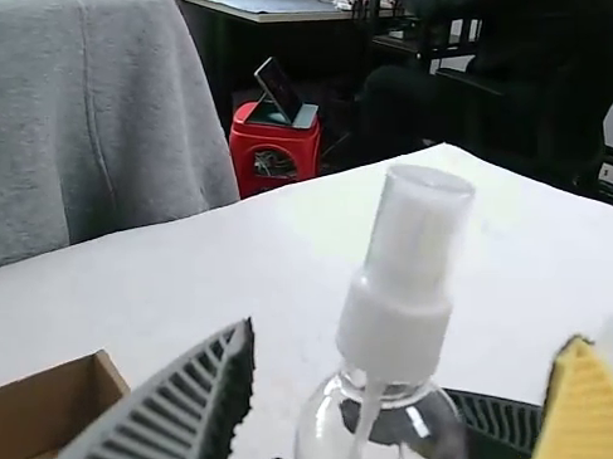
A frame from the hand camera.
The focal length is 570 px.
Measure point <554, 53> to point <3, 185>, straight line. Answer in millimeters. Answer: My estimate is 1416 mm.
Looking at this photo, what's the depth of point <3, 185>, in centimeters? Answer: About 49.4 cm.
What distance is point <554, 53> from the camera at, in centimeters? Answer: I'd estimate 149.0 cm.
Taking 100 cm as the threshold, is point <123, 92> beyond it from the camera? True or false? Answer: false
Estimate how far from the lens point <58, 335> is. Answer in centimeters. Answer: Roughly 45.1 cm from the viewpoint.
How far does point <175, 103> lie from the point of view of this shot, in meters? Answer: Point <175, 103> sits about 0.589 m away.
